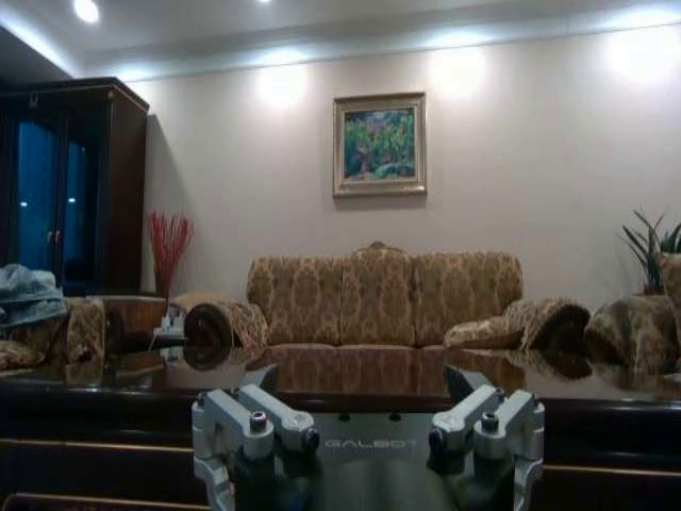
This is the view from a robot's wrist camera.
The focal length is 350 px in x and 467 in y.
### Quick one: depth of the surface at (600, 178)?
(A) 96 centimetres (B) 162 centimetres (C) 56 centimetres (D) 275 centimetres
(D)

### Has the surface at (614, 466) got more than 40 centimetres of space between it and the camera?
(A) No (B) Yes
(B)

### Tell me how far into the scene the surface at (577, 62) sits, measured from the camera.
(A) 1188 centimetres (B) 285 centimetres (C) 582 centimetres
(B)

### Estimate depth: the surface at (336, 200).
(A) 71 centimetres (B) 305 centimetres (C) 147 centimetres (D) 630 centimetres
(B)

### How far into the scene is the surface at (159, 232), counting from the camera?
(A) 300 centimetres (B) 142 centimetres (C) 206 centimetres (D) 436 centimetres
(A)

